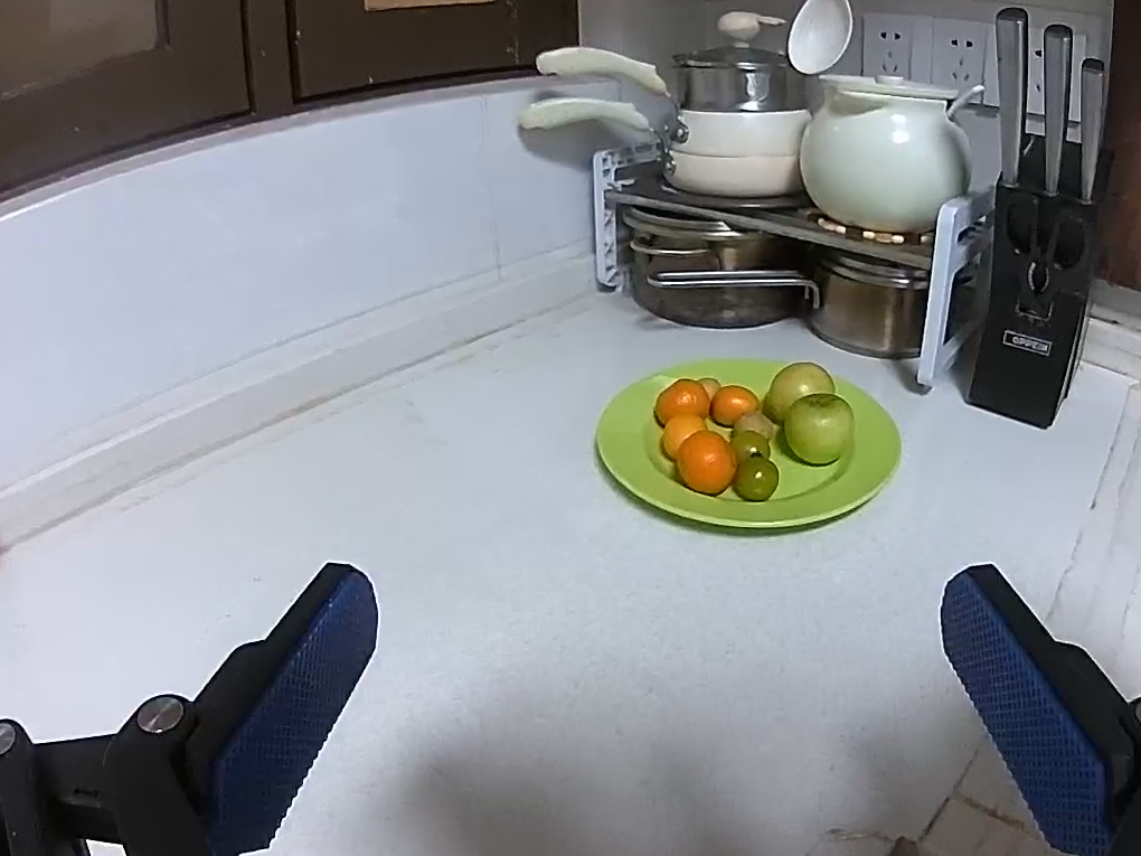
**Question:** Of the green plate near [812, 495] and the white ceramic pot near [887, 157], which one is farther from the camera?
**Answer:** the white ceramic pot

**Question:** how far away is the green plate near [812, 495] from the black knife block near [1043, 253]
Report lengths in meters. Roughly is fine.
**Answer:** 0.26 m

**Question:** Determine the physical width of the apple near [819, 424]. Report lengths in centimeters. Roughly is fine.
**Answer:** 5 cm

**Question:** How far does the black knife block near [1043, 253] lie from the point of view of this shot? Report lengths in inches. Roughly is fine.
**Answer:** 18 in

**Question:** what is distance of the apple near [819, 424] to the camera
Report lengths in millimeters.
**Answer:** 458 mm

